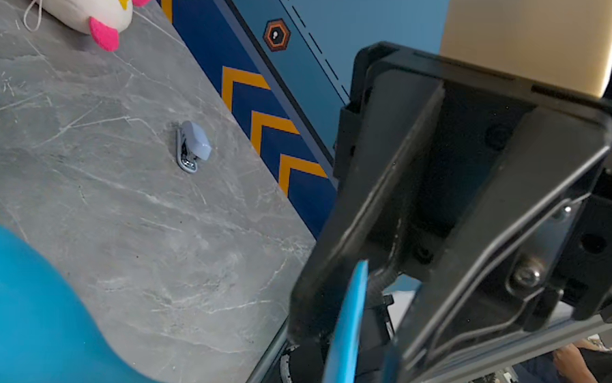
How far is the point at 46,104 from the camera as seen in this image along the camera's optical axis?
45.6cm

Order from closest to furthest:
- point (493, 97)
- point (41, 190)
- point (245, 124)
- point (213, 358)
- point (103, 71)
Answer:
point (493, 97) < point (41, 190) < point (213, 358) < point (103, 71) < point (245, 124)

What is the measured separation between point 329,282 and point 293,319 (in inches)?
0.45

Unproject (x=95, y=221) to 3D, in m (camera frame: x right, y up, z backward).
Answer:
(-0.196, -0.029, -0.428)

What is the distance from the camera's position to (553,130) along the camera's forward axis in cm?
12.4

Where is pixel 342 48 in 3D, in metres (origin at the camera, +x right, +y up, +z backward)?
(0.056, 0.198, -0.731)

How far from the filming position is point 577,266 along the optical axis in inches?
6.05

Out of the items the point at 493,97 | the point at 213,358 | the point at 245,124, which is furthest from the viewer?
the point at 245,124

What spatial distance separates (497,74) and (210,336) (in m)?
0.395

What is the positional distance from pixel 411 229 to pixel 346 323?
0.081 meters

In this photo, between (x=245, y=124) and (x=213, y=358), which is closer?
(x=213, y=358)

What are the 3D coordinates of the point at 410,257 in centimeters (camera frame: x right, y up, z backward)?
(3.8, -2.4, -16.8)

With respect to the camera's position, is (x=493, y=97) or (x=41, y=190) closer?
(x=493, y=97)

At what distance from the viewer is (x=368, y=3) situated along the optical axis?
0.705 metres

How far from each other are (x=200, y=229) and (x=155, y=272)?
9.6cm

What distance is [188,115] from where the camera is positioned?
638 millimetres

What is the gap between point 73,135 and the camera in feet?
1.516

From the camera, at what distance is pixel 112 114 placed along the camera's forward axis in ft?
1.714

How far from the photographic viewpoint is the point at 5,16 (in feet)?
1.553

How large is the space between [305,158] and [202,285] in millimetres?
353

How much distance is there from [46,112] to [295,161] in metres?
0.420

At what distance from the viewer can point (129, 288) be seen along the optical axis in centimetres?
41.8
